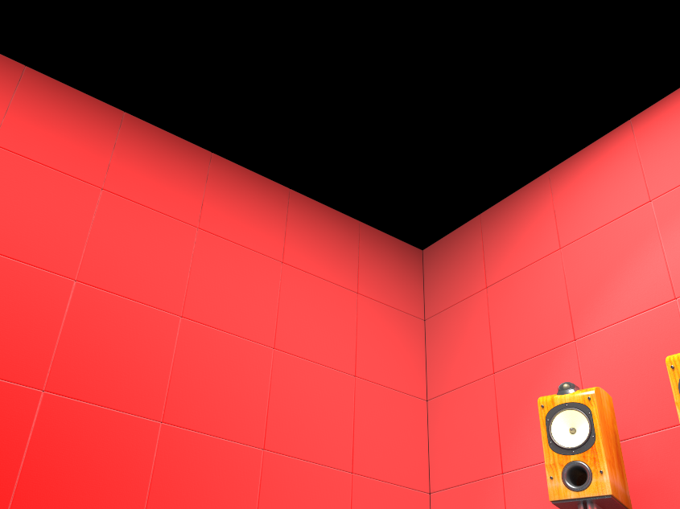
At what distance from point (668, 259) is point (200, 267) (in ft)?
6.87

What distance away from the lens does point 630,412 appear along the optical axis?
115 inches

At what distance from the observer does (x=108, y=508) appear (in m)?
2.72

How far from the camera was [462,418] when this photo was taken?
3708 millimetres

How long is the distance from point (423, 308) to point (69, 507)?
2320mm

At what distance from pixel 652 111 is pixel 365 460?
2.17 meters

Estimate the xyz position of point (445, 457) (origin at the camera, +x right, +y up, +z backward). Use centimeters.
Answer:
(54, -104, -371)

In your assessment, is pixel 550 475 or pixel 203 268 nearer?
pixel 550 475

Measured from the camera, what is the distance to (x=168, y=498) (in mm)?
2876

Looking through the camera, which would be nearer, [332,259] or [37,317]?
[37,317]

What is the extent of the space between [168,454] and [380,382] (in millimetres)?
1282

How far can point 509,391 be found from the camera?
11.5ft

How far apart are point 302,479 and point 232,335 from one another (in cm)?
73

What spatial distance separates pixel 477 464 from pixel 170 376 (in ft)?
5.06

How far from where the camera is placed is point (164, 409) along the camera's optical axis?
119 inches

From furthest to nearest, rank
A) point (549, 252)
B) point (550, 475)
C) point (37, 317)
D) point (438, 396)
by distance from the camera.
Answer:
point (438, 396), point (549, 252), point (37, 317), point (550, 475)

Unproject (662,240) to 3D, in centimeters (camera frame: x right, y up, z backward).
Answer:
(138, 6, -309)

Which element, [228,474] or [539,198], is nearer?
[228,474]

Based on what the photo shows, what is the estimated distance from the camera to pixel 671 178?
317 cm

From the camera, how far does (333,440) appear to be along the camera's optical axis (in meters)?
3.49

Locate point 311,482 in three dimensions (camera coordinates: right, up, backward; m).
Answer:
(-0.13, -1.05, -3.31)

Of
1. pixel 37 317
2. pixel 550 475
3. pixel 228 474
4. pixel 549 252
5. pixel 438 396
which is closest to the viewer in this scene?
pixel 550 475

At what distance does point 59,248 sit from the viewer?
10.00ft
